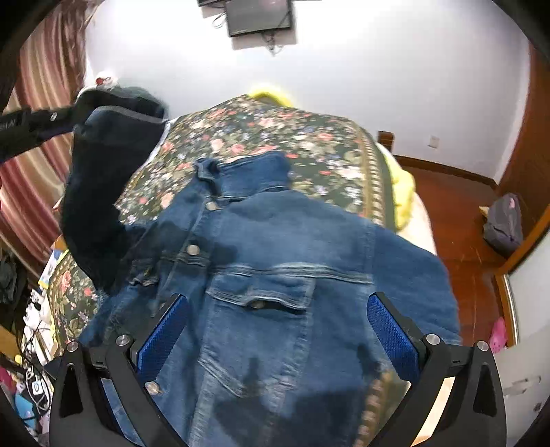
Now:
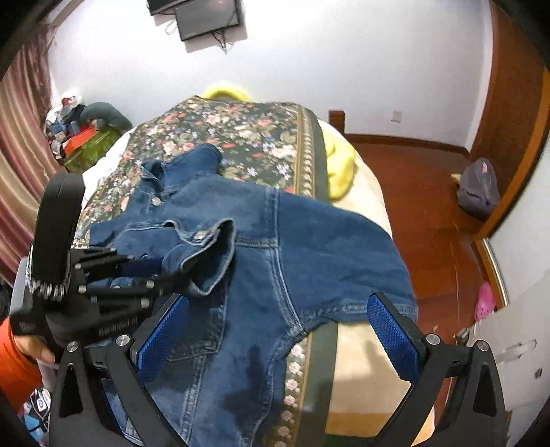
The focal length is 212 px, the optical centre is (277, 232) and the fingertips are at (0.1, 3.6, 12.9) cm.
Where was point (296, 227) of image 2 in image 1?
[386, 263]
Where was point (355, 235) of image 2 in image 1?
[427, 274]
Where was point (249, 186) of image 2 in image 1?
[342, 213]
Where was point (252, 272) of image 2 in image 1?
[343, 307]
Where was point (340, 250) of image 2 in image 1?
[418, 288]
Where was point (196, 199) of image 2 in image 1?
[271, 214]
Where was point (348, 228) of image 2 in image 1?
[422, 266]
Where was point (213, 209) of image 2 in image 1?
[295, 230]
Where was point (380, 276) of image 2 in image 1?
[442, 314]
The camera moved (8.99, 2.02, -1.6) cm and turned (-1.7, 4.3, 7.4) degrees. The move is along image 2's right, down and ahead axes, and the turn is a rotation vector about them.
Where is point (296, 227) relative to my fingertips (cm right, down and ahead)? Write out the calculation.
Same point in image 1: (386, 263)
Lens distortion: too large to triangulate
Estimated depth ≈ 24.4 cm
Right of the camera = (x − centre x) × depth ÷ focal length = (296 − 277) × 24.4 ÷ 212 = 2.2 cm
Down from the camera = (y − centre y) × depth ÷ focal length = (227 − 232) × 24.4 ÷ 212 = -0.6 cm
From the fingertips = (right, down, depth) − fingertips = (2.2, -0.6, 24.4) − (0.1, 3.6, 12.9) = (2.1, -4.2, 11.5) cm
Would the fingertips close on that exact spot? no
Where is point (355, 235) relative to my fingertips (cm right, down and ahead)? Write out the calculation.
Same point in image 1: (427, 274)
Lens distortion: too large to triangulate
Estimated depth ≈ 26.2 cm
Right of the camera ≈ 10.2 cm
Down from the camera ≈ 0.5 cm
From the fingertips = (right, down, depth) − fingertips = (10.2, 0.5, 26.2) − (0.1, 3.6, 12.9) = (10.1, -3.1, 13.3) cm
Would the fingertips close on that exact spot? no
